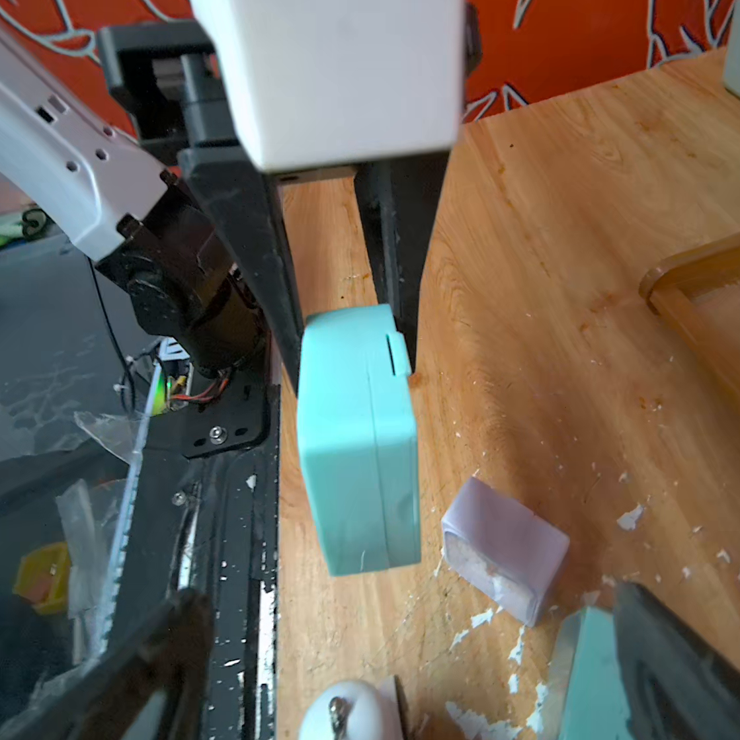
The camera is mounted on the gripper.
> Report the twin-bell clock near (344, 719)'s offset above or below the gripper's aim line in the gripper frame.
Down 9.6 centimetres
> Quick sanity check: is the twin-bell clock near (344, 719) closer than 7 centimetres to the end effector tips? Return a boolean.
False
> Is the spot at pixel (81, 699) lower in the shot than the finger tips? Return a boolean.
True
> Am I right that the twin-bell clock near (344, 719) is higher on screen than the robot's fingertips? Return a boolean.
False
